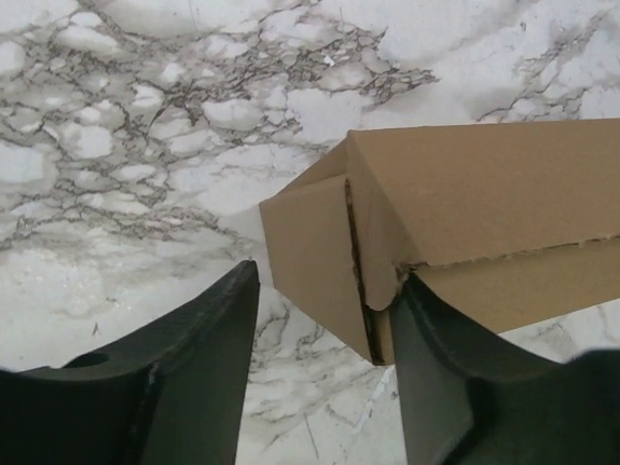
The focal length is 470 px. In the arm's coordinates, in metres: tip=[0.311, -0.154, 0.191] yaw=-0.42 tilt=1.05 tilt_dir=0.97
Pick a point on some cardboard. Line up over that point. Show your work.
Cardboard: at (545, 217)
Going straight down, the gripper lands at: (253, 276)
Gap right in the picture ≈ 0.063 m
Gap up in the picture ≈ 0.016 m
Picture right, in the arm's axes = (cos(yaw), sin(yaw)) = (cos(-0.42), sin(-0.42)) = (0.913, -0.408)
Picture up, in the arm's axes = (-sin(yaw), cos(yaw)) = (0.408, 0.913)
Move = gap right × picture right + gap up × picture up = 0.063 × (0.913, -0.408) + 0.016 × (0.408, 0.913) = (0.064, -0.011) m
Target = tip + move = (0.311, -0.154) + (0.064, -0.011) = (0.375, -0.165) m
Length of the move = √(0.064² + (-0.011)²) = 0.065 m
Already lined up (within 0.02 m)? 0.065 ≥ 0.02, so no
